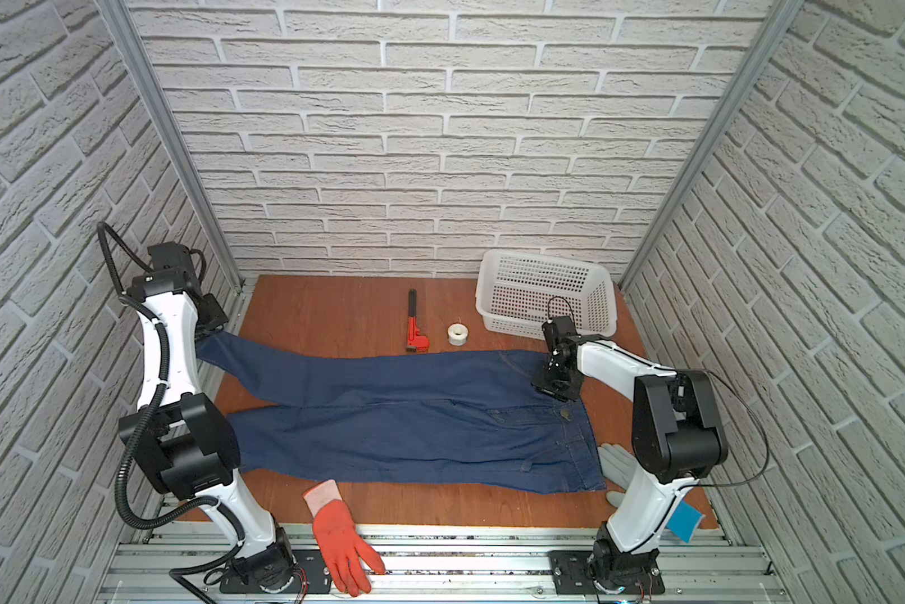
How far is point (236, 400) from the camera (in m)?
0.967
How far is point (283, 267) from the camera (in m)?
1.246
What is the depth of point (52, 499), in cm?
62.7
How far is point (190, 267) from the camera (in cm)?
68.3
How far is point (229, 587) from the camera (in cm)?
73.0
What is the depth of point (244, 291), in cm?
125.5
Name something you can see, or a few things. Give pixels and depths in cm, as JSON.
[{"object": "white tape roll", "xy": [458, 334], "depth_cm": 110.0}]
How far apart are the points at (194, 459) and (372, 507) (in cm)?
44.1
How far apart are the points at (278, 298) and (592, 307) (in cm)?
91.5
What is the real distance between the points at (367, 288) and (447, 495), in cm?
64.0
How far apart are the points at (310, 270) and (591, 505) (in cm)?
95.0
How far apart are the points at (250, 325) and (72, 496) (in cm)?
56.0
